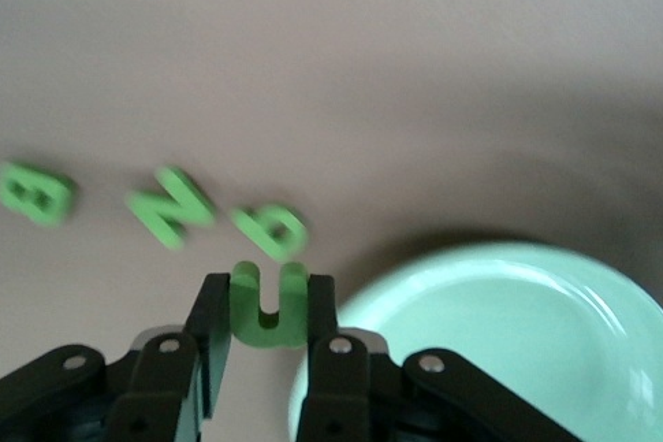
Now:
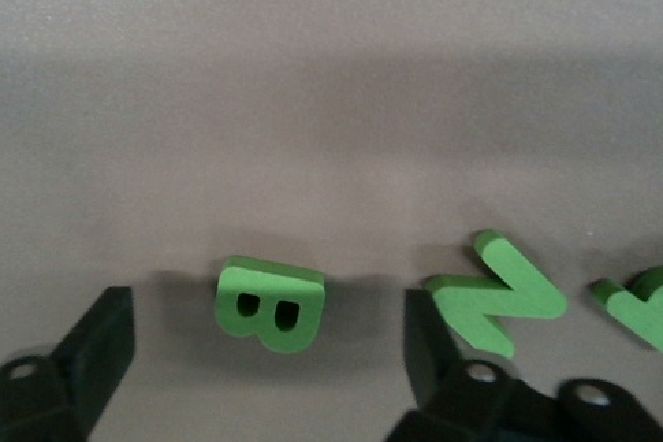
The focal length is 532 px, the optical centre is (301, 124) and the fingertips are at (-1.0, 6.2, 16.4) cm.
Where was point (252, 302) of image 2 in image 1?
[20, 190]
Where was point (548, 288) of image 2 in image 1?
[200, 206]
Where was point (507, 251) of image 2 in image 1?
[175, 180]
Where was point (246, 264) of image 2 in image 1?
[20, 166]
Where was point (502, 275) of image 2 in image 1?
[173, 195]
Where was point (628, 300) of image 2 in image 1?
[245, 218]
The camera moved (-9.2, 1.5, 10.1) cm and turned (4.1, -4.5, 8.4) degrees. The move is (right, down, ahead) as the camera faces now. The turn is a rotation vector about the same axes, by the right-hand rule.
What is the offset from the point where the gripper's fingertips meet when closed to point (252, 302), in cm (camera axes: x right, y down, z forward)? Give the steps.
In image 1: (20, 190)
Lens distortion: small
Corrected for the turn = (20, 190) rotated by (-4.1, 4.5, -8.4) degrees = (83, 262)
Shift in x = 83 - 252 = -169 px
Pixels from centre = 83 - 301 = -218 px
Depth = (focal length * move right - pixels from centre * move ahead) / shift = (532 * (-9.2) - (-218) * 10.1) / (-169) = (-4894.4 - (-2201.8)) / (-169) = -2692.6 / (-169) = 15.9 cm
Right of the camera = (x - centre x) * depth / focal length = (252 - 301) * 15.9 / 532 = -1.5 cm
Down from the camera = (y - centre y) * depth / focal length = (302 - 124) * 15.9 / 532 = 5.3 cm
From the fingertips = (right, down, depth) - fingertips = (-1.5, 5.3, 15.9) - (-1.0, 6.2, 16.4) = (-0.5, -0.9, -0.5) cm
Would the fingertips close on that exact spot? yes
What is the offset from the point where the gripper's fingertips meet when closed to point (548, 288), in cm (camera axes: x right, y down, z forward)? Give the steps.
In image 1: (200, 206)
Lens distortion: small
Corrected for the turn = (200, 206) rotated by (-4.1, 4.5, -8.4) degrees = (257, 255)
Shift in x = 257 - 548 = -291 px
Pixels from centre = 257 - 301 = -44 px
Depth = (focal length * move right - pixels from centre * move ahead) / shift = (532 * (-9.2) - (-44) * 10.1) / (-291) = (-4894.4 - (-444.4)) / (-291) = -4450 / (-291) = 15.3 cm
Right of the camera = (x - centre x) * depth / focal length = (548 - 301) * 15.3 / 532 = 7.1 cm
Down from the camera = (y - centre y) * depth / focal length = (288 - 124) * 15.3 / 532 = 4.7 cm
From the fingertips = (right, down, depth) - fingertips = (7.1, 4.7, 15.3) - (-1.0, 6.2, 16.4) = (8.1, -1.5, -1.1) cm
Would the fingertips close on that exact spot? no
